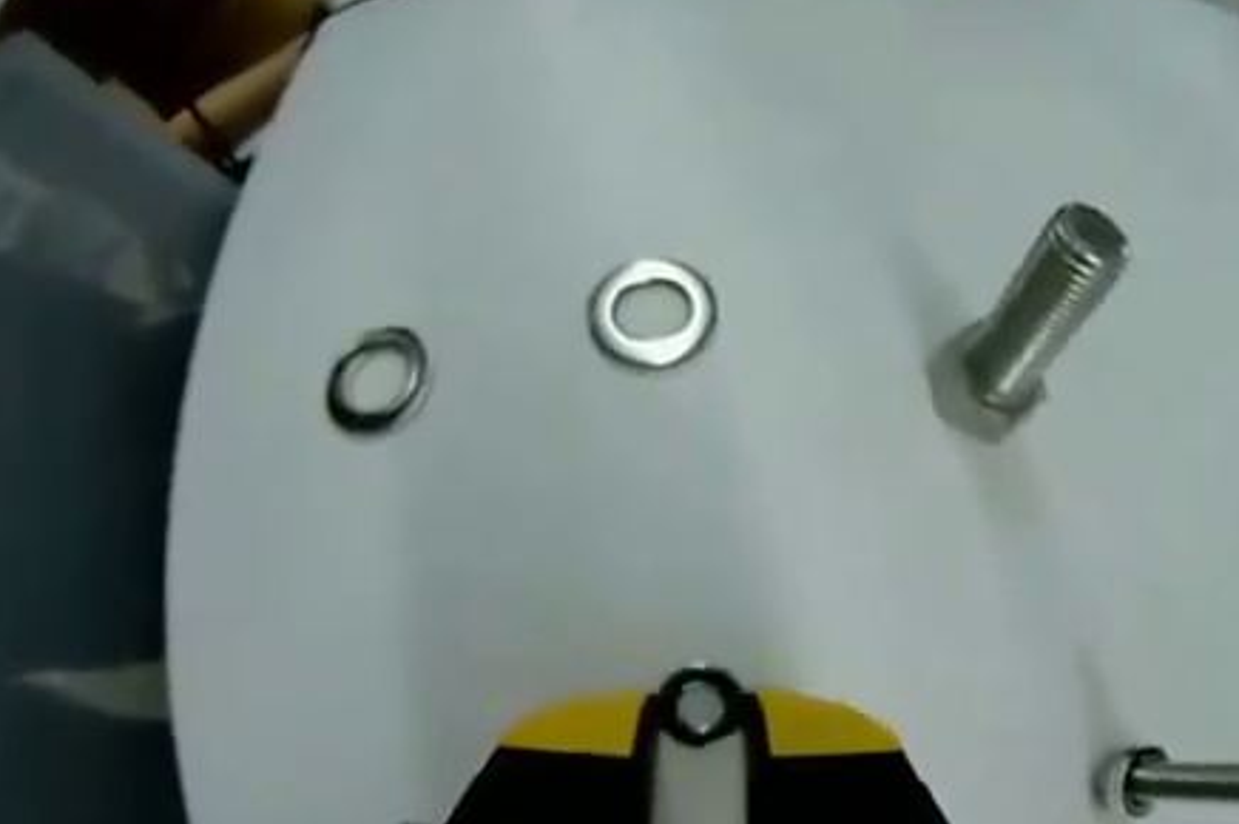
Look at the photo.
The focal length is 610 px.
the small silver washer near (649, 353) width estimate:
3.4cm
